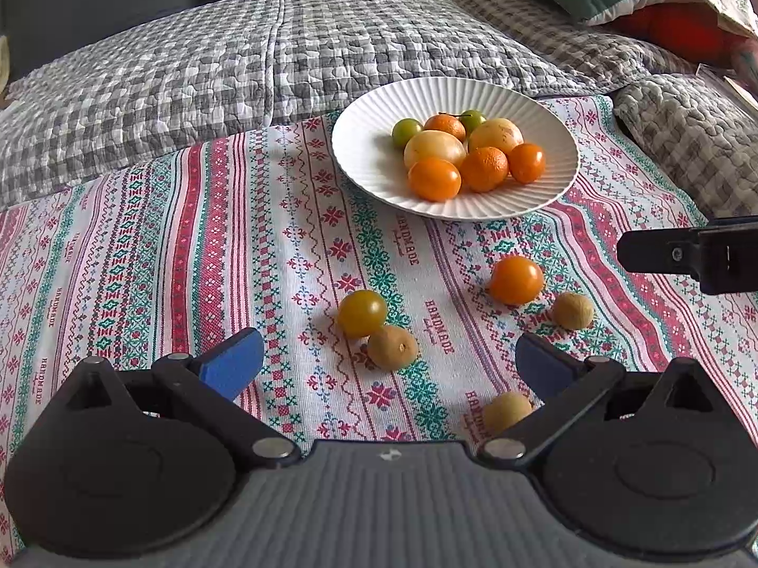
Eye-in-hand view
Q1. ok so the patterned cloth and the yellow tomato, which one is further away from the camera in this shot
(a) the patterned cloth
(b) the yellow tomato
A1. a

Q2. If I drew a straight line from the patterned cloth located at [137, 251] to the yellow tomato located at [362, 312], how long would it be?
(a) 93.1 centimetres
(b) 44.3 centimetres
(c) 21.0 centimetres
A2. c

Q3. Along the viewing direction, how far away is the brown fruit?
(a) 21.9 centimetres
(b) 40.6 centimetres
A3. a

Q4. What gripper opening do I need for the brown fruit?
(a) 5.6 centimetres
(b) 2.7 centimetres
(c) 11.7 centimetres
A4. b

